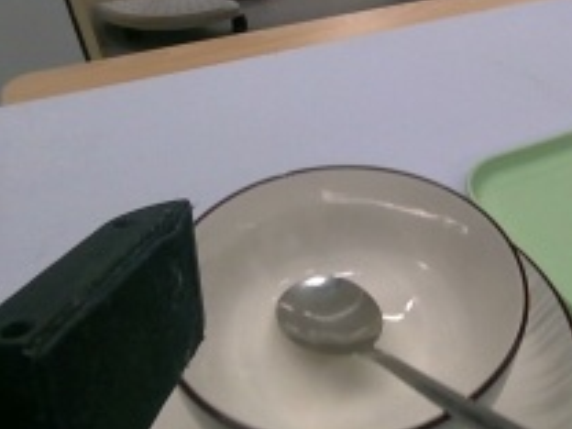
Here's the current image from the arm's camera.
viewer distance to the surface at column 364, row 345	219 millimeters
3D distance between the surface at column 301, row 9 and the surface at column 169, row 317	2050 millimeters
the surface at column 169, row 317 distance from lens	87 millimeters
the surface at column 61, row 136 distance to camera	409 millimeters
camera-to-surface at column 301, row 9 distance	2011 millimeters
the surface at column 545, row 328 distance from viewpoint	215 millimeters
